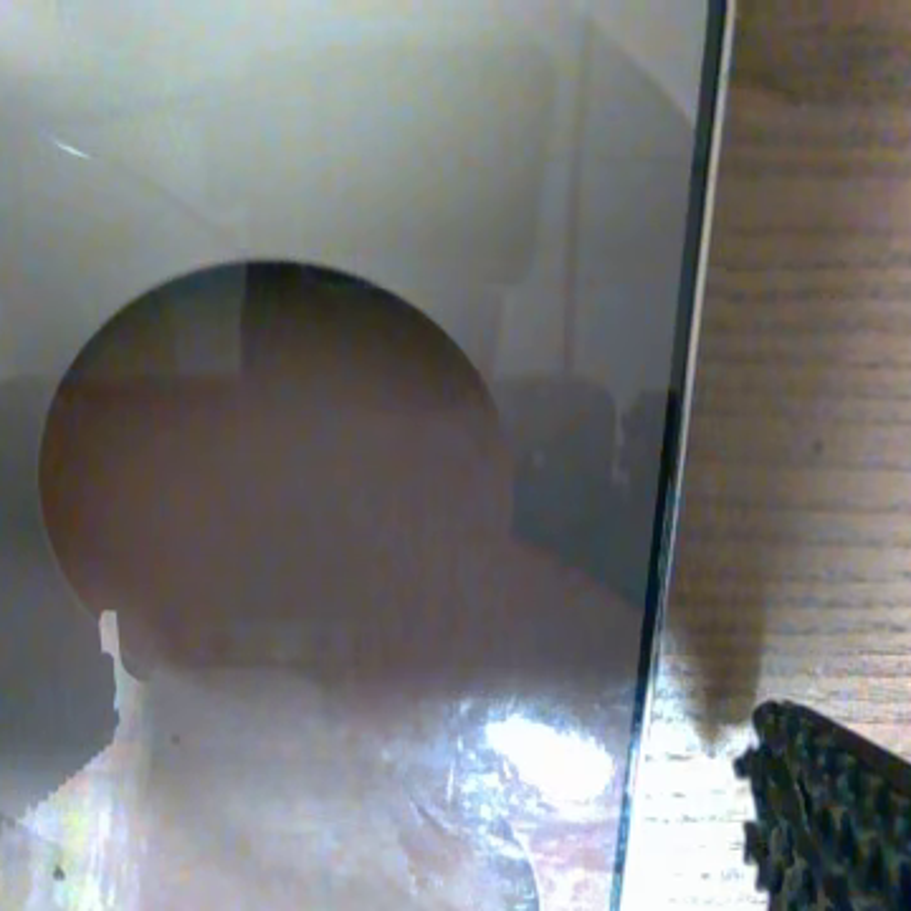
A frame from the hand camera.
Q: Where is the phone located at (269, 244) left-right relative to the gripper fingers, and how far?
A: left: 0.8 centimeters
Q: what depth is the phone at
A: 7.2 centimeters
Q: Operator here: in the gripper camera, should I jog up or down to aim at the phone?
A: up
